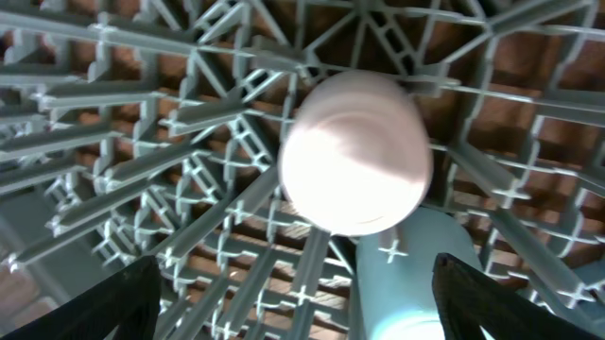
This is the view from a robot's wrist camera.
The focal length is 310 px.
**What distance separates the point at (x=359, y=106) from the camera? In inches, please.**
4.4

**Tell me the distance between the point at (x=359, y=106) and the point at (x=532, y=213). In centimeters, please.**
17.6

